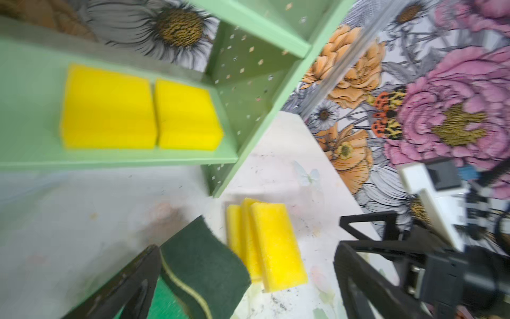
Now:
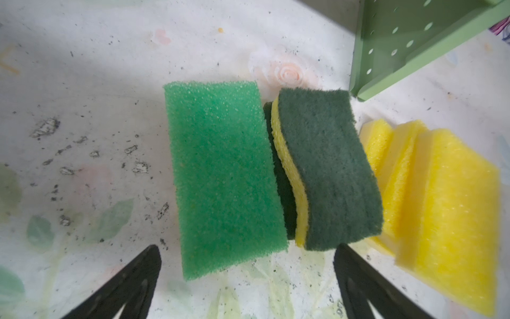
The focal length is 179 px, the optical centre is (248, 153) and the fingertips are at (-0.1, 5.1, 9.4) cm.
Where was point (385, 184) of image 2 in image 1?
[245, 248]
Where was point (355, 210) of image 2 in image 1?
[233, 282]
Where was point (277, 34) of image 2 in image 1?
[144, 188]
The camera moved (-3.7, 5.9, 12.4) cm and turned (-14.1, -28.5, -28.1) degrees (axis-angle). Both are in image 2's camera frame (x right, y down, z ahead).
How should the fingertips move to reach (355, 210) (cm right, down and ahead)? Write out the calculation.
Match in image 1: (233, 282)
Lens distortion: small, but non-square pixels can throw off triangulation
Depth by eye: about 13.2 cm
Right of the camera: about 7.9 cm
Down from the camera: about 3.9 cm
Offset = (right, down, depth) - fingertips = (7.9, 3.9, 13.2) - (-0.1, 5.1, 9.4) = (8.0, -1.2, 3.8) cm
If I closed now, would that point be between the fingertips? no
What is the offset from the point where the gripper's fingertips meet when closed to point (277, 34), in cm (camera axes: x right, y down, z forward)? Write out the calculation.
Match in image 1: (144, 188)
Lens distortion: small, but non-square pixels can throw off triangulation
Depth by eye: about 21.1 cm
Right of the camera: about 3.5 cm
Down from the camera: about -13.2 cm
Offset = (right, down, depth) - fingertips = (3.5, -13.2, 21.1) - (-0.1, 5.1, 9.4) = (3.6, -18.3, 11.7) cm
If I closed now, would that point be between the fingertips? no
